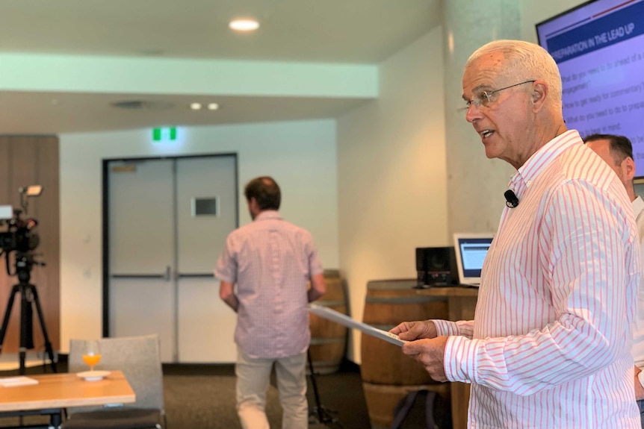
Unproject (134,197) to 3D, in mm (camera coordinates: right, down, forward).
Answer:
(-2023, -185, 7730)

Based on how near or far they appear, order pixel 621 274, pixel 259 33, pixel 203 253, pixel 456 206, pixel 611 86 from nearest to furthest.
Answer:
pixel 621 274 < pixel 611 86 < pixel 456 206 < pixel 259 33 < pixel 203 253

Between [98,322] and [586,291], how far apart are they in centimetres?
724

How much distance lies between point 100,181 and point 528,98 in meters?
7.01

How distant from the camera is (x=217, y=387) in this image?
6223 millimetres

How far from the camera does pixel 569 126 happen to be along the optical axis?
295 cm

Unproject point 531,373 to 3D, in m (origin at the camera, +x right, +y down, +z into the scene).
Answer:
(0.34, 0.26, 1.16)

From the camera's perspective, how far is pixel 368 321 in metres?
4.01

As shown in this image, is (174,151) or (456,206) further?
(174,151)

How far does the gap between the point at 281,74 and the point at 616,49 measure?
3538mm

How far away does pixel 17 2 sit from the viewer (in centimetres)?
420

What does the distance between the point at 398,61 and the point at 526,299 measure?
4.55m

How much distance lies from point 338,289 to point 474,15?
12.0 feet

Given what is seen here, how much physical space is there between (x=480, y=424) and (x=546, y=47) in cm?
214

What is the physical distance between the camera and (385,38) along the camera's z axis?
520cm

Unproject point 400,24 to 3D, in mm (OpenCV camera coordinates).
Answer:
(529, -1286, 4867)

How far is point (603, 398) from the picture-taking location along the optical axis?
1.23m

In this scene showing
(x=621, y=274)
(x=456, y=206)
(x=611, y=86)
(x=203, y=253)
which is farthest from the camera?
(x=203, y=253)

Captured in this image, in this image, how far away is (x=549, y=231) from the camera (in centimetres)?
120

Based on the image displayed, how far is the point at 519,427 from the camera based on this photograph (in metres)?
1.27

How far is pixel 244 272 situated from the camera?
372cm

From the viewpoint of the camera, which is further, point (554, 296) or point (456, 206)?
point (456, 206)

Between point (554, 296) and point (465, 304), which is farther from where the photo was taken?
point (465, 304)
